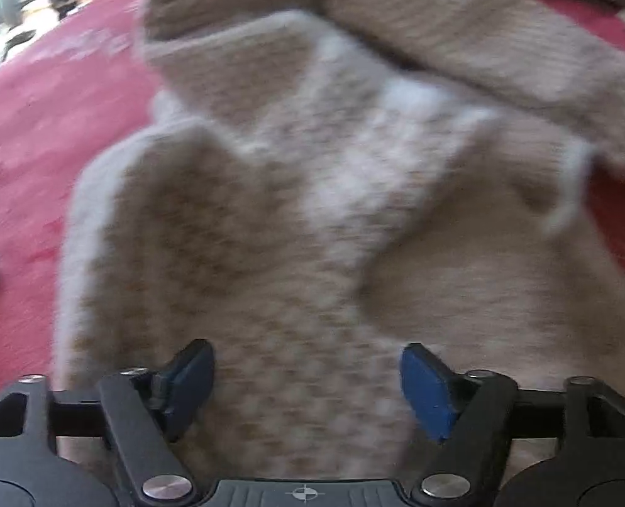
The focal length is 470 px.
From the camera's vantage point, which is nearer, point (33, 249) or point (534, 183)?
point (534, 183)

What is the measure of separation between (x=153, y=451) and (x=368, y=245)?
153mm

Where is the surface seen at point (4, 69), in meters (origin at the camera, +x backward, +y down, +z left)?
(-0.556, -0.276, 0.465)

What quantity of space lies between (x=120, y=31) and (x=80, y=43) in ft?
0.202

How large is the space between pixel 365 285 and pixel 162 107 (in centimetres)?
32.0

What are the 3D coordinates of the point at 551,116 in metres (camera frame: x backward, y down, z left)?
(-0.263, -0.087, -0.153)

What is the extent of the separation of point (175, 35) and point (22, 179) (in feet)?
0.689

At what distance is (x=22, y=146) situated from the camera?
1.445 feet

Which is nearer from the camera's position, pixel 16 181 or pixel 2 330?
pixel 2 330

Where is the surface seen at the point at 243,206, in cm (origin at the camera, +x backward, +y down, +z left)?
(-24.4, -2.5, 3.6)

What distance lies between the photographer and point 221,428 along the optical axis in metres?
0.167

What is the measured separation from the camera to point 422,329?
19.4cm

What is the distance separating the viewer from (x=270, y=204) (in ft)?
0.841

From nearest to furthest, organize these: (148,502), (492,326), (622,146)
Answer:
(148,502) < (492,326) < (622,146)

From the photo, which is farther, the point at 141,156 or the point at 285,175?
the point at 285,175

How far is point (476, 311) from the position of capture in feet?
0.621

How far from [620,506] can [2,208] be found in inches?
19.24

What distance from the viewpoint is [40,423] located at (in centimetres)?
7.5

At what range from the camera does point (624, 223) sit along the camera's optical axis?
247 millimetres

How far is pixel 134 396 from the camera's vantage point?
9.4cm

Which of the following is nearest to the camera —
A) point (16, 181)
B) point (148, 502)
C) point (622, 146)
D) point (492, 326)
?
point (148, 502)

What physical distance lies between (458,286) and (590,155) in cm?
11.7

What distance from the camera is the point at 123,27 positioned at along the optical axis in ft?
1.842
